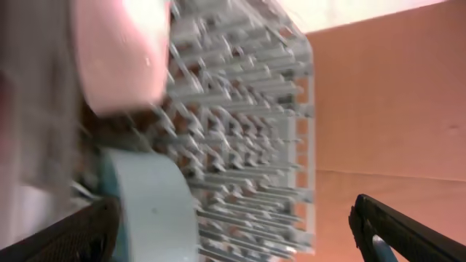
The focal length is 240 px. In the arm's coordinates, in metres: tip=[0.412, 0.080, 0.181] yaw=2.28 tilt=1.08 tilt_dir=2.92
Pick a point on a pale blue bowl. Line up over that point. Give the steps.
Pale blue bowl: at (152, 211)
Going straight down, the gripper lands at: (129, 199)
Error right in the image ≈ 0.013 m
Error up in the image ≈ -0.007 m
Image right, in the arm's axes = (cos(yaw), sin(yaw)) = (cos(2.28), sin(2.28)) = (-0.651, 0.759)
Image up, in the arm's axes = (-sin(yaw), cos(yaw)) = (-0.759, -0.651)
Move = error right × image right + error up × image up = 0.013 × (-0.651, 0.759) + (-0.007) × (-0.759, -0.651) = (-0.003, 0.014) m
Goal = tip + move = (0.412, 0.080) + (-0.003, 0.014) = (0.409, 0.094) m
Distance to move = √((-0.003)² + 0.014²) = 0.014 m
Already lined up (within 0.02 m)? 0.014 < 0.02, so yes
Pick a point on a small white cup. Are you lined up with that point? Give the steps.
Small white cup: at (116, 50)
Going straight down, the gripper lands at: (129, 199)
Error right in the image ≈ -0.010 m
Error up in the image ≈ 0.086 m
Image right, in the arm's axes = (cos(yaw), sin(yaw)) = (cos(2.28), sin(2.28)) = (-0.651, 0.759)
Image up, in the arm's axes = (-sin(yaw), cos(yaw)) = (-0.759, -0.651)
Move = error right × image right + error up × image up = -0.010 × (-0.651, 0.759) + 0.086 × (-0.759, -0.651) = (-0.059, -0.064) m
Goal = tip + move = (0.412, 0.080) + (-0.059, -0.064) = (0.353, 0.016) m
Distance to move = √((-0.059)² + (-0.064)²) = 0.087 m
Lined up (within 0.02 m)? 0.087 ≥ 0.02, so no
